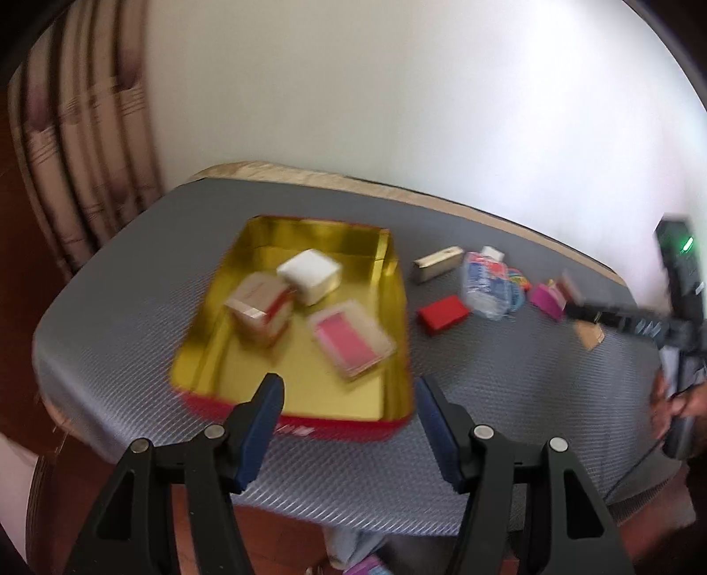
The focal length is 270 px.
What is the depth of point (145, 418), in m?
0.175
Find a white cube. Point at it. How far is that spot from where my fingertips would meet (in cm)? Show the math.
Where the fingertips would meet: at (348, 376), depth ~ 13.1 cm
White cube: at (309, 274), depth ~ 26.9 cm
Forward = object depth - fingertip depth = 26.9 - 13.1 = 13.8 cm
Right of the fingertips ~ -3.8 cm
Down from the fingertips ~ -6.5 cm
Total distance = sqrt(forward**2 + right**2 + down**2) = sqrt(13.8**2 + (-3.8)**2 + (-6.5)**2) = 15.7 cm
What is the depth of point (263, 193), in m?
0.457
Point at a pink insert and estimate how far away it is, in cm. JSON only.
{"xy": [351, 345], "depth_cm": 23.1}
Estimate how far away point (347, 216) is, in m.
0.417
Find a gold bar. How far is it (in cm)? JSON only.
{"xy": [438, 263], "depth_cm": 32.4}
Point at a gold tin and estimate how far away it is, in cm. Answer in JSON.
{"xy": [389, 274], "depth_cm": 29.6}
